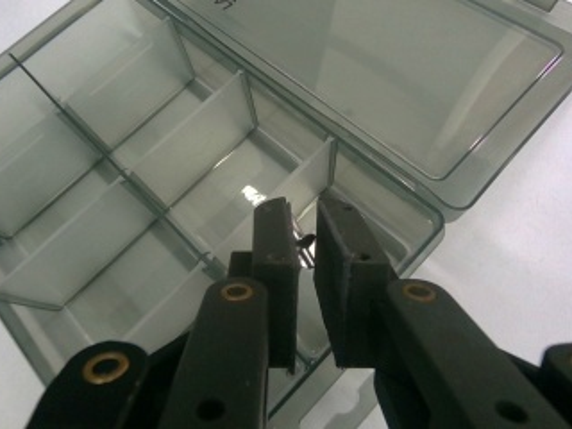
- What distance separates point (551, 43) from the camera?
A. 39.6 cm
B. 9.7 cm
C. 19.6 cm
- C
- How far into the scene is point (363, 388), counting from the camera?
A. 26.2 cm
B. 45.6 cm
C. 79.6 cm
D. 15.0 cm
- D
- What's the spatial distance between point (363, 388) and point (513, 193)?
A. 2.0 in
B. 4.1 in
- B
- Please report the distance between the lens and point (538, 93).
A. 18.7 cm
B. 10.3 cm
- A
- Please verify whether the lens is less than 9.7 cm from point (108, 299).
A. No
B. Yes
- A
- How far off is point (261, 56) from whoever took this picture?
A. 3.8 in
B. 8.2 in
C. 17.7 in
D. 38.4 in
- B
